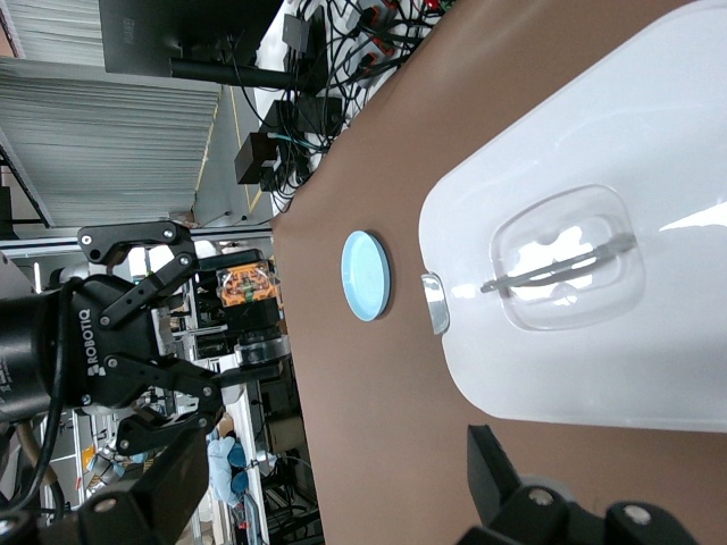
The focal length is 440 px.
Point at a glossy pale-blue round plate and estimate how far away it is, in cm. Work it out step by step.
Position in the image: (365, 263)
Opposite edges: (365, 233), (365, 320)
Size in pixels = 320 - 233 = 87 px
Physical size ≈ 18.4 cm
Distance from the camera = focal length × physical size / size in pixels = 440 × 18.4 / 87 = 93.1 cm
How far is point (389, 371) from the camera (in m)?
0.88
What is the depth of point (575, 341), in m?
0.32
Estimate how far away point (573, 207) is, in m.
0.32
